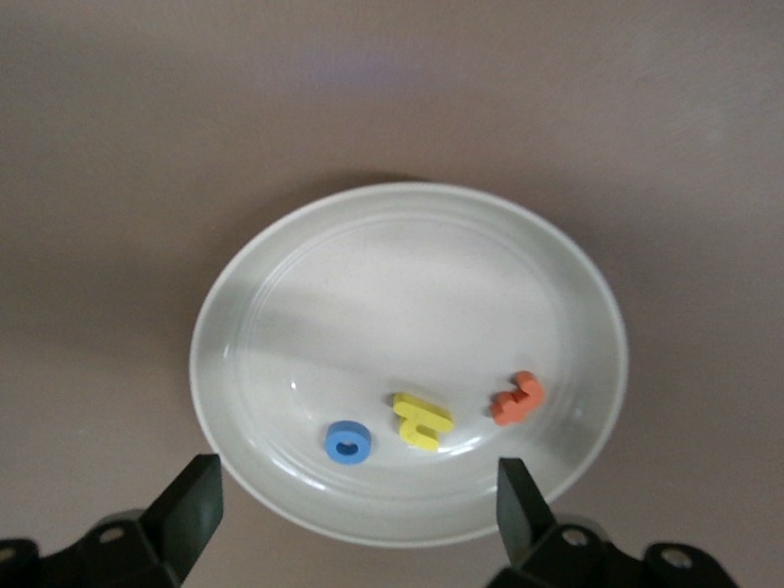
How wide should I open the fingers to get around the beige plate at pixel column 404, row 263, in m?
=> 0.196 m
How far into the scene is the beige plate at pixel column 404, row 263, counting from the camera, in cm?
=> 21.6 cm
